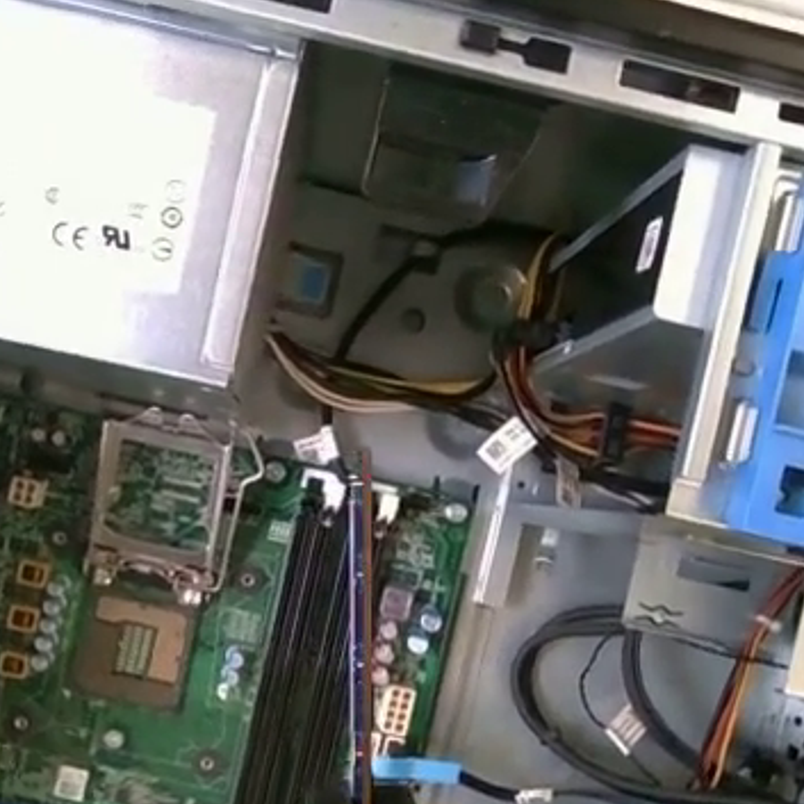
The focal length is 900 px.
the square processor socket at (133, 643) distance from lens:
0.355 m
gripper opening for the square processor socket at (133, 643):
0.044 m
